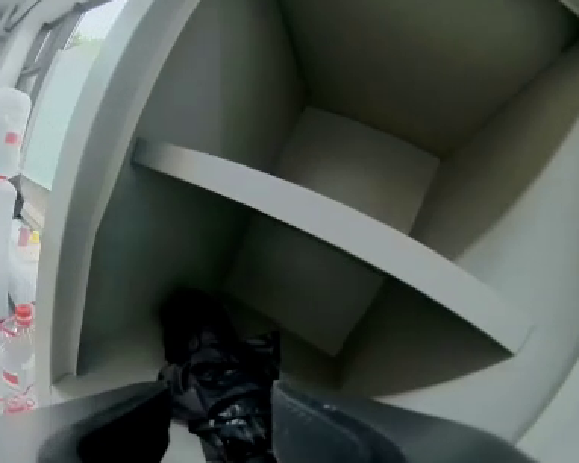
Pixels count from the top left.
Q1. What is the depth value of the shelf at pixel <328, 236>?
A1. The depth is 4.6 inches.

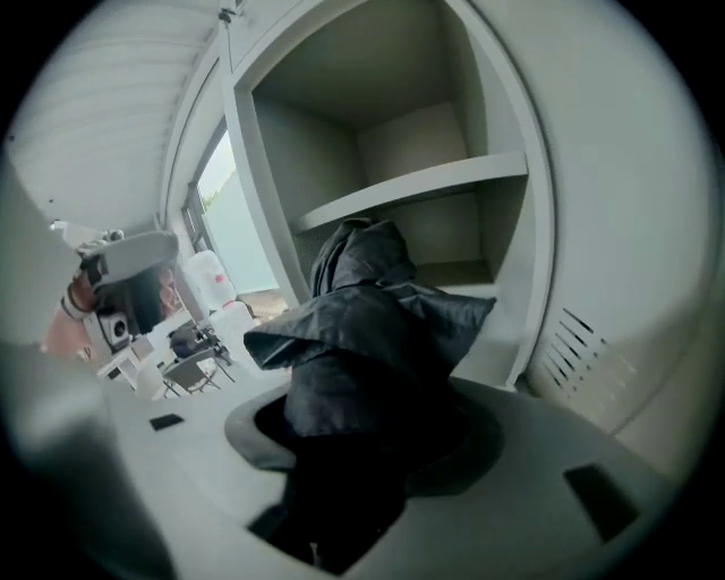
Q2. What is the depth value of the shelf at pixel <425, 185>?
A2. The depth is 5.4 inches.

